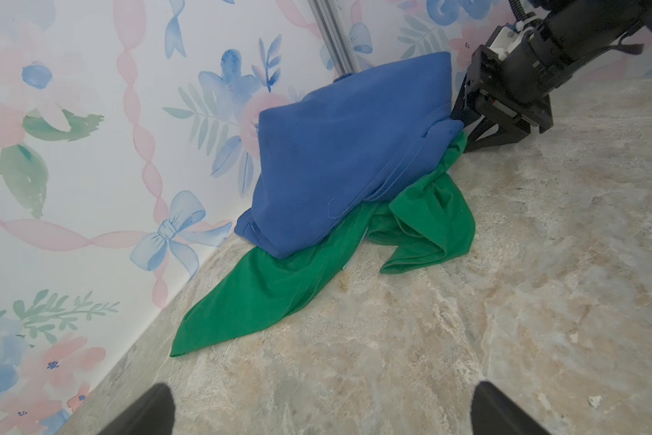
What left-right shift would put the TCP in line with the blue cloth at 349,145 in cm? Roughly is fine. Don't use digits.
right: four centimetres
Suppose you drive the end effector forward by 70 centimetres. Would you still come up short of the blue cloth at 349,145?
no
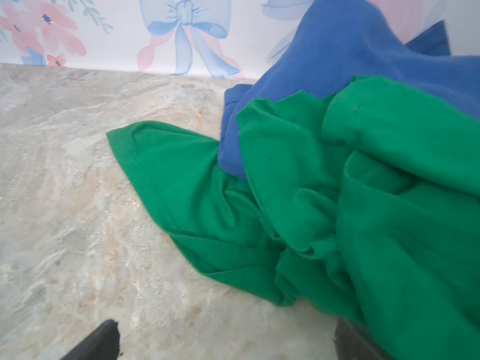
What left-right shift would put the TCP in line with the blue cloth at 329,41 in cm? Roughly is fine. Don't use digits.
right: nine centimetres
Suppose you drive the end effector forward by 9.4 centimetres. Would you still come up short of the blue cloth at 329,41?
yes
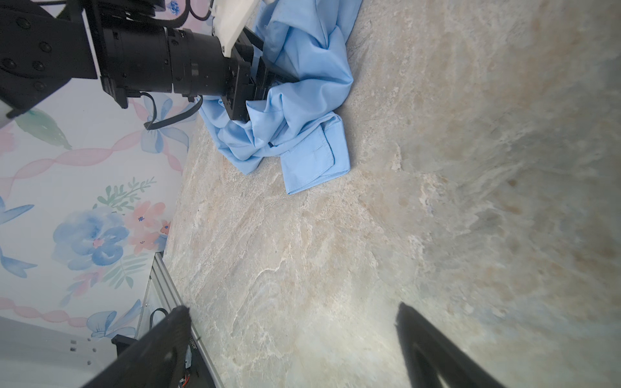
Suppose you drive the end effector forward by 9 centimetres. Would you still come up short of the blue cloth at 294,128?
yes
